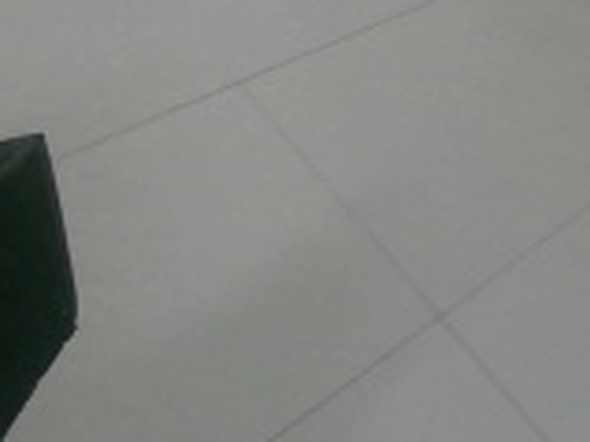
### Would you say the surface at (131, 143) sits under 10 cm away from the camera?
No

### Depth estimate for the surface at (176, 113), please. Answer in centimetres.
23.7

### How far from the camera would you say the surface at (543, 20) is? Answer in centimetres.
29.0

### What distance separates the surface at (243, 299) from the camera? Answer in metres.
0.208

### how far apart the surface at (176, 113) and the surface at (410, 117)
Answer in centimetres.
7.1

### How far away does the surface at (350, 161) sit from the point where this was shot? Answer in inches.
9.4

